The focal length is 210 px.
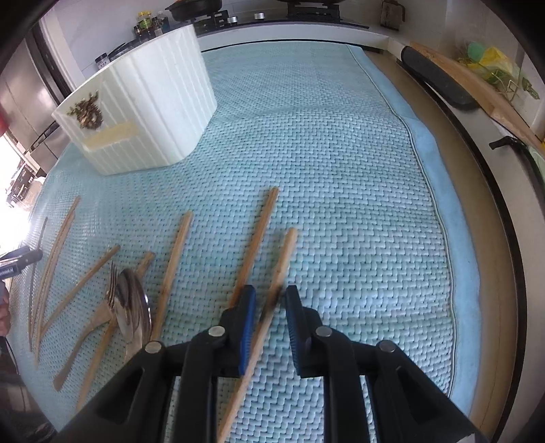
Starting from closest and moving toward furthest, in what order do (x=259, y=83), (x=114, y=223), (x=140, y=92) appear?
(x=140, y=92), (x=114, y=223), (x=259, y=83)

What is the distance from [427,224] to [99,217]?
30.7 centimetres

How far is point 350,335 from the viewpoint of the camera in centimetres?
10.6

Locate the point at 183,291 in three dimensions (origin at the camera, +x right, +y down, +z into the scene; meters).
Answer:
(-0.058, 0.038, 0.130)

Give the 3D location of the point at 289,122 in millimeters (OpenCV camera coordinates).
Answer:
(20, -113, 186)

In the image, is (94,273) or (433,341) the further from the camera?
(94,273)

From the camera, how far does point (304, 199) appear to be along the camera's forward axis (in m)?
0.15

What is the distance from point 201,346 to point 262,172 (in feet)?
0.44

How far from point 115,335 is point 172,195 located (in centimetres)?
12.9

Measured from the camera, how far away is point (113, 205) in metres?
0.17

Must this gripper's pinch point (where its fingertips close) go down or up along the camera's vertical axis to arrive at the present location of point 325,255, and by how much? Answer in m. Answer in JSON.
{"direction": "up", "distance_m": 0.024}

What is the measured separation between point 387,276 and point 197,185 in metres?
0.16

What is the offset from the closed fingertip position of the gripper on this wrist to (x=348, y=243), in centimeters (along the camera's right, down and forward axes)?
(5.1, -3.2, 0.1)

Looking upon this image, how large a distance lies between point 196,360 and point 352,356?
5.6cm

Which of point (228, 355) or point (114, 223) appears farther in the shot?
point (114, 223)

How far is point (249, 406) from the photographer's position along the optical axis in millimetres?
94

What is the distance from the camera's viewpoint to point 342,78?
0.23 meters

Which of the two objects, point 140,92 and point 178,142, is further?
point 178,142

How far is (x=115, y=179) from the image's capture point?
19.2cm

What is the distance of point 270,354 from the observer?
4.25 inches

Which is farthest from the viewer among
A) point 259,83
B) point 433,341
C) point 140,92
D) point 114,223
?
point 259,83

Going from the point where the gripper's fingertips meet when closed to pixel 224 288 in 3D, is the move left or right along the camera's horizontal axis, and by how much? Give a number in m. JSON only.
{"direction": "left", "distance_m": 0.029}

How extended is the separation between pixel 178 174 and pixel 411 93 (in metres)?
0.34

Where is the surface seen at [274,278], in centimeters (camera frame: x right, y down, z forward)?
(0.3, 2.6, 12.4)

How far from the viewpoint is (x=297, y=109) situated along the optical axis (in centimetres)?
19.5

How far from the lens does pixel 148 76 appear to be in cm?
11.8

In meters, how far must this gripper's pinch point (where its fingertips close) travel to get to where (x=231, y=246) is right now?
0.04
